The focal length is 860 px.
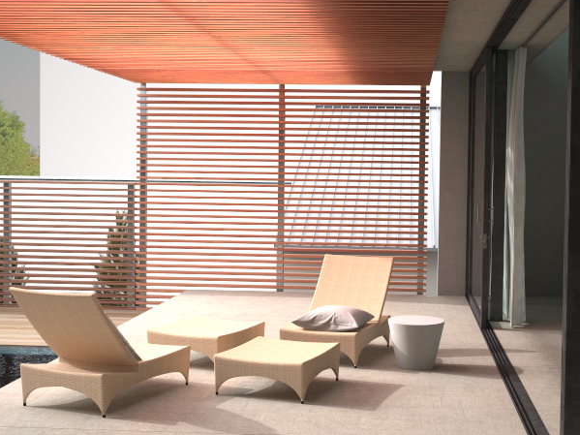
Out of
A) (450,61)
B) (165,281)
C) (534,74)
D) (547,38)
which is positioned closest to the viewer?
(547,38)

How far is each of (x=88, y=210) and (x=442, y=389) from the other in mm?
14272

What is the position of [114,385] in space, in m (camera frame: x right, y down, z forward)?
(-1.15, 1.11, 5.80)

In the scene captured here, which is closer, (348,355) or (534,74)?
(348,355)

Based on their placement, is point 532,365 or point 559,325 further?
point 559,325

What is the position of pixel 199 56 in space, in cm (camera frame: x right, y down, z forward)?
(-91, -164, 879)

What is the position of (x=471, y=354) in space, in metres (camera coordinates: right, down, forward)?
(1.63, 1.23, 7.64)

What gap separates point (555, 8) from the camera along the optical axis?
21.8 ft

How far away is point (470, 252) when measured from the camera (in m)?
10.6

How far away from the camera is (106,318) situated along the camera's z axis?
5696mm

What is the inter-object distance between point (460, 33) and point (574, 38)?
3409 mm

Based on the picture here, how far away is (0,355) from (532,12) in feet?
20.5

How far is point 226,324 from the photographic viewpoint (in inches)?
300

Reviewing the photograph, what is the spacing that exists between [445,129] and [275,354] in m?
5.66

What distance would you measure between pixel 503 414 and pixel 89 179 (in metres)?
16.7

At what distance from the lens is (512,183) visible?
29.1 ft

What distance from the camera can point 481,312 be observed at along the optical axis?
8.74m

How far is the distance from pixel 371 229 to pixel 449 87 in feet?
13.6

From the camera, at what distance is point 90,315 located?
18.7 feet

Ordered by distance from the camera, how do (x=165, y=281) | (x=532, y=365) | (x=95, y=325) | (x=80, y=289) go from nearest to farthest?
(x=95, y=325) < (x=532, y=365) < (x=80, y=289) < (x=165, y=281)

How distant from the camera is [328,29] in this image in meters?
6.92

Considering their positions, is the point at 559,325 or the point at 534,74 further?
the point at 534,74

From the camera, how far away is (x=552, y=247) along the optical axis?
435 inches
